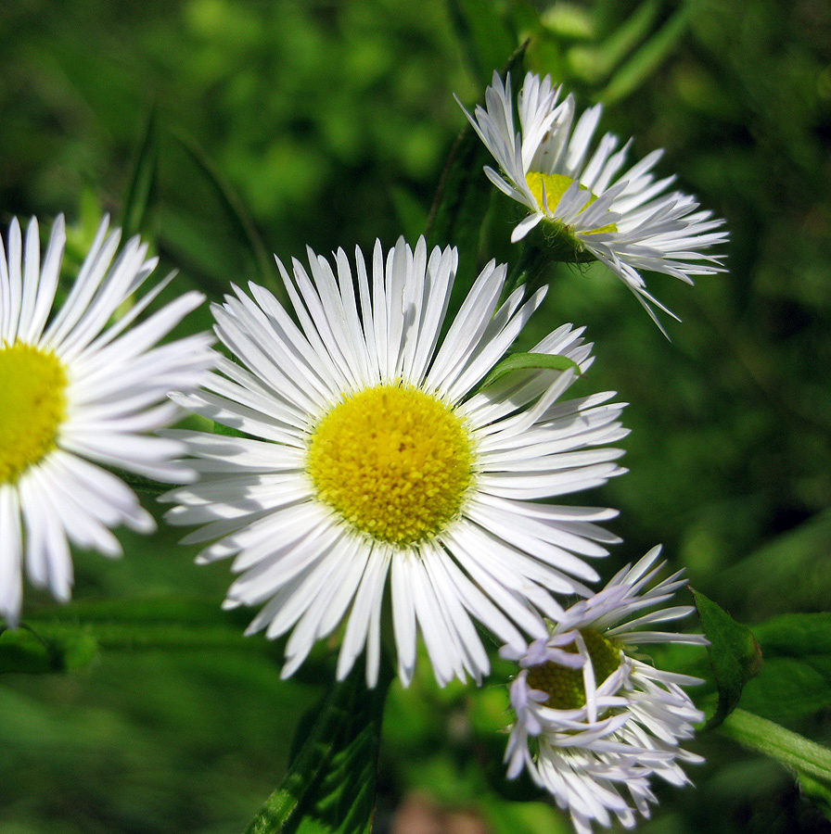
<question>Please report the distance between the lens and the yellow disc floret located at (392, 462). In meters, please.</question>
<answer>0.053</answer>
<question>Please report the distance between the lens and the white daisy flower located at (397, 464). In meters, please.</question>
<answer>0.053</answer>
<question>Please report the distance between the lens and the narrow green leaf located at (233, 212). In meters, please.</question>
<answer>0.066</answer>
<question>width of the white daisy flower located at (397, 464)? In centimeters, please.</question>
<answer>2.0</answer>
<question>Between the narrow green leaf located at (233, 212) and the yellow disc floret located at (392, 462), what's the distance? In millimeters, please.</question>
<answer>22</answer>
